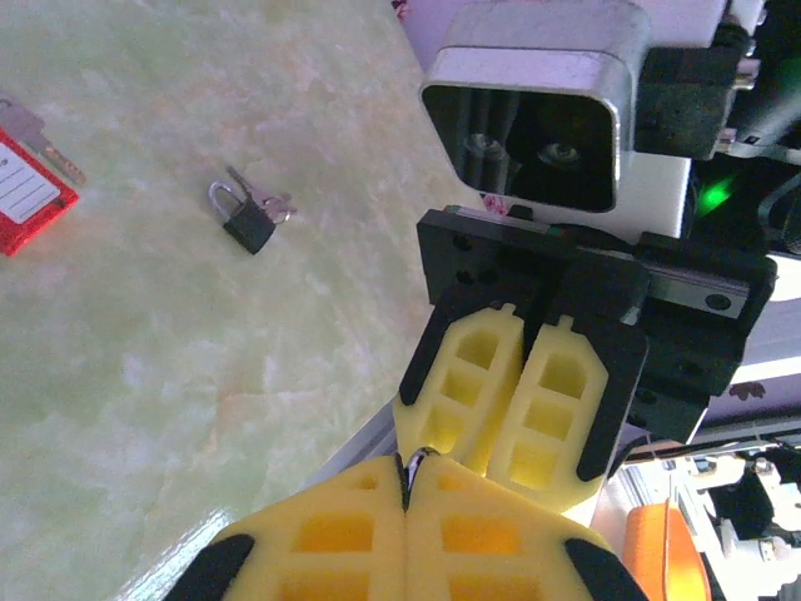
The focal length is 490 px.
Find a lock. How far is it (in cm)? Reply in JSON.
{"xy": [248, 224], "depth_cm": 33.4}
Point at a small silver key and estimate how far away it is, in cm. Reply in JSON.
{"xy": [20, 122], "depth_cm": 24.8}
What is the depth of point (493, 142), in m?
0.109
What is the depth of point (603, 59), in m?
0.086
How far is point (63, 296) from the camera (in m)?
0.237
